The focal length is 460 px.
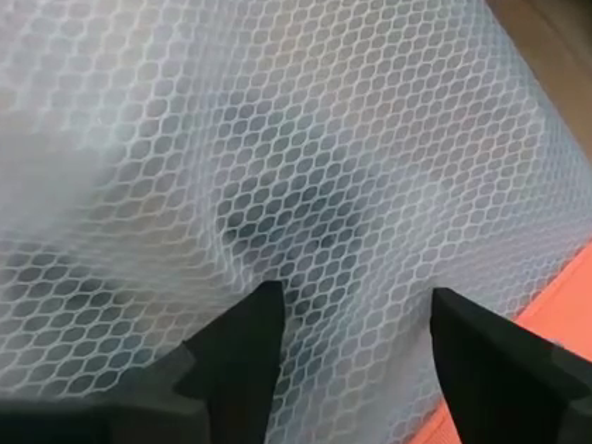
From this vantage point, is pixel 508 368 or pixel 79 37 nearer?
pixel 508 368

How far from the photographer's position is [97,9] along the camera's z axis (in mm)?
98

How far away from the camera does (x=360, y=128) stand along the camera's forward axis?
0.119 m

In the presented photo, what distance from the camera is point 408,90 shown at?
125 millimetres

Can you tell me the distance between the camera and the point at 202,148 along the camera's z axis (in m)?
0.104

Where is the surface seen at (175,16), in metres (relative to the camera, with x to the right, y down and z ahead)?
(-0.027, -0.046, 0.103)

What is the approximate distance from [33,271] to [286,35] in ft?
0.263

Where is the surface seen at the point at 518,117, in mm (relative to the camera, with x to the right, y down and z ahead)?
(66, -31, 132)

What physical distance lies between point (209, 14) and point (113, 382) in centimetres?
8.4

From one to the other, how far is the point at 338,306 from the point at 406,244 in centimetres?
2.4

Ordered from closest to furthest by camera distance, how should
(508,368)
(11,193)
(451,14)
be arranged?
(508,368) < (11,193) < (451,14)

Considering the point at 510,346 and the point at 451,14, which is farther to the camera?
the point at 451,14

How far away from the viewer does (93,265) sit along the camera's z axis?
9.6 cm

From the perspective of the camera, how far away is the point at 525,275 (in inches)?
4.99

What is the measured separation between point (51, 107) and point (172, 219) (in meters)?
0.032

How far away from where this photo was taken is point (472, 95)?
0.129 meters

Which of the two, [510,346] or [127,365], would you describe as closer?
[510,346]

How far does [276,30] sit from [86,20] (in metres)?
0.044

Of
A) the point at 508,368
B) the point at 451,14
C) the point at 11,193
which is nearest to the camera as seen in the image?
the point at 508,368

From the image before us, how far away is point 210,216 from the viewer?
104 mm

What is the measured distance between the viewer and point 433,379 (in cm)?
11.1

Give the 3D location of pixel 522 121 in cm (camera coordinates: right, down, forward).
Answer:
(6.7, -3.0, 13.2)

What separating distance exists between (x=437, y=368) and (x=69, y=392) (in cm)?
7.6
